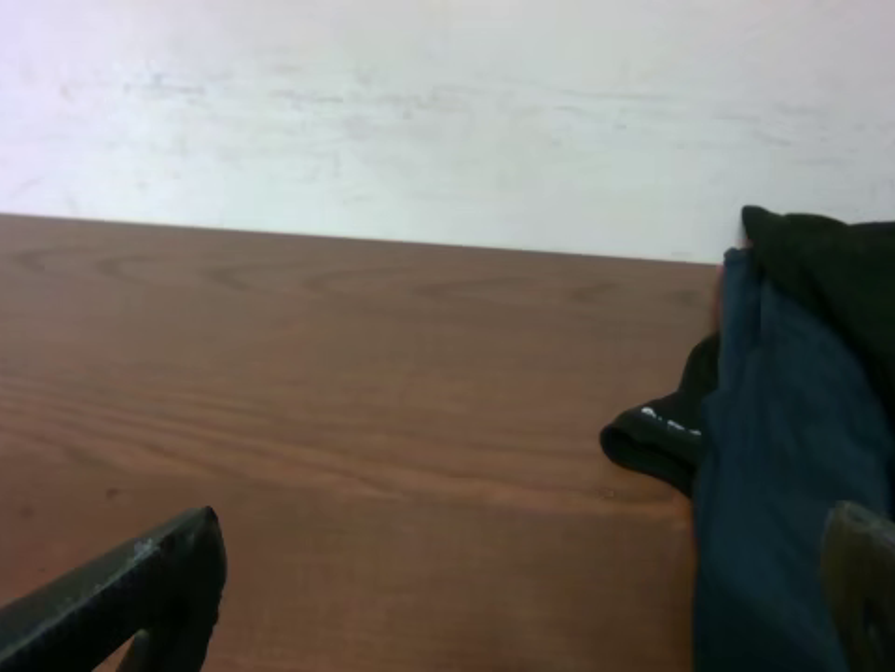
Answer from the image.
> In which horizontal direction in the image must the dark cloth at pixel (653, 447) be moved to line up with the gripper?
Left.
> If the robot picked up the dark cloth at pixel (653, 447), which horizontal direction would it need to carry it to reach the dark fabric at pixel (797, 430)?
Right.
